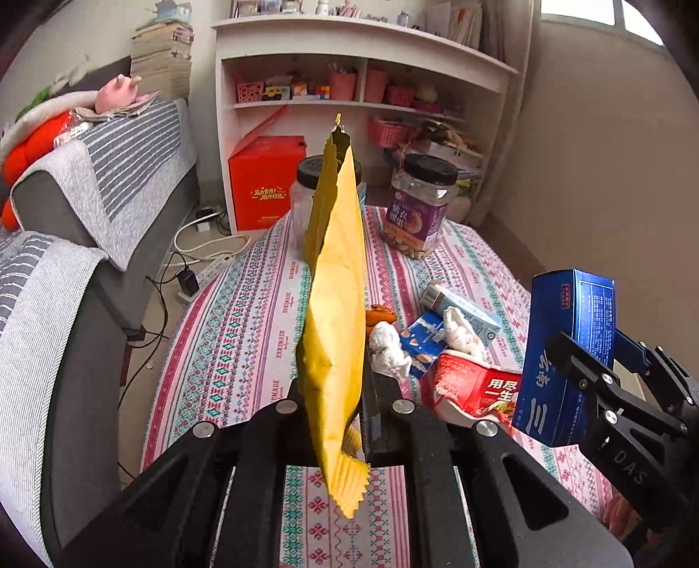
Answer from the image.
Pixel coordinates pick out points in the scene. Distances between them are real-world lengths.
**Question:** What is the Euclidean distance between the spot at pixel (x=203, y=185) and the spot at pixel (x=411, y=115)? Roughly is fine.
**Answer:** Somewhere around 101cm.

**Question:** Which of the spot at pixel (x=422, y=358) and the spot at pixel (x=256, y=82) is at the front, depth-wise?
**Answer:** The spot at pixel (x=422, y=358), by the look of it.

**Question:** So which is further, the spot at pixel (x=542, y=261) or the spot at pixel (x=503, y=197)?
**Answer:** The farther one is the spot at pixel (x=503, y=197).

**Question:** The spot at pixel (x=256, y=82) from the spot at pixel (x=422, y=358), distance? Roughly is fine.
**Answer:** Around 105cm, point to point.

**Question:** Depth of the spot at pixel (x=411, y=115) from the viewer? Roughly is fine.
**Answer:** The camera is 100cm from the spot at pixel (x=411, y=115).

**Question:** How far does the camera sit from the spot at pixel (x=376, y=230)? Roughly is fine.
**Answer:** Roughly 51cm from the viewpoint.

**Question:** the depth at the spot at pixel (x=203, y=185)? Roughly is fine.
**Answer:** That's 106cm.

